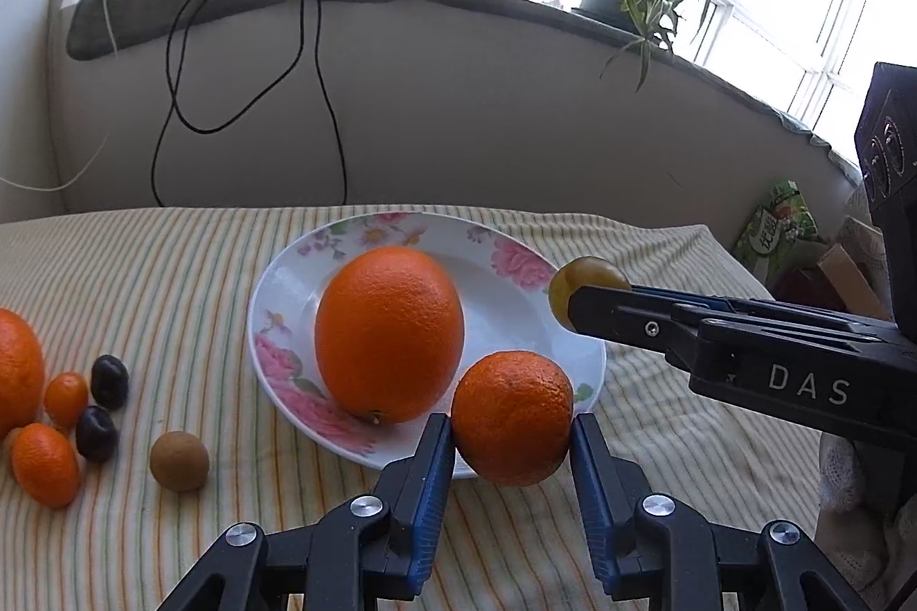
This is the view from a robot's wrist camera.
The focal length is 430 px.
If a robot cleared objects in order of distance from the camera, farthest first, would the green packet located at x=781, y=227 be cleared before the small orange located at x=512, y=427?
yes
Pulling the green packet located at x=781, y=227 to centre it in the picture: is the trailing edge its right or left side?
right
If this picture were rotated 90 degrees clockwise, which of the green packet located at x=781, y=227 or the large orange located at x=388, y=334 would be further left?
the large orange
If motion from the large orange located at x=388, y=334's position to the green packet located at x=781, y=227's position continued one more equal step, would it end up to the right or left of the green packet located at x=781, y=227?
right
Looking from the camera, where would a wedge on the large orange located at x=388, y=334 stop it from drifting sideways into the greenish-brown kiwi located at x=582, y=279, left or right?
right
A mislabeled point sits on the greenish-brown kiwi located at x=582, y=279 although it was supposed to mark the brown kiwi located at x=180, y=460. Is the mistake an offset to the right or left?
right
